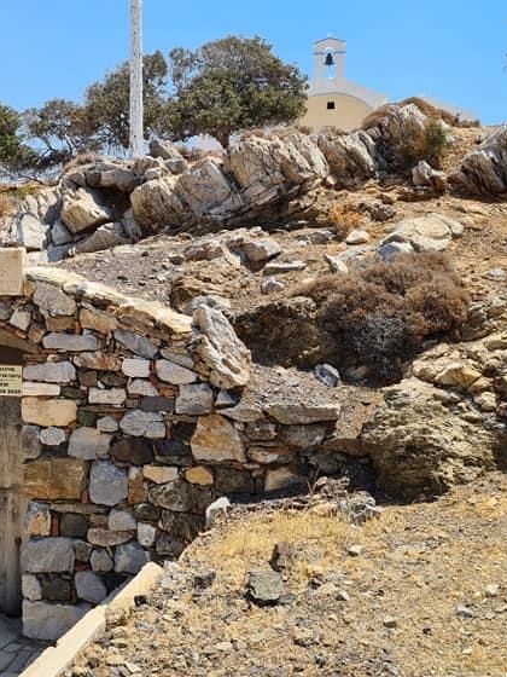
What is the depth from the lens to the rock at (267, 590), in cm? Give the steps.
Opposite edges: (245, 588), (284, 588)
Physical size across the view ≈ 25.9 cm
Size in pixels = 284 − 245 = 39 px
Focal length ≈ 750 px
Depth = focal length × physical size / size in pixels = 750 × 25.9 / 39 = 498.1 cm
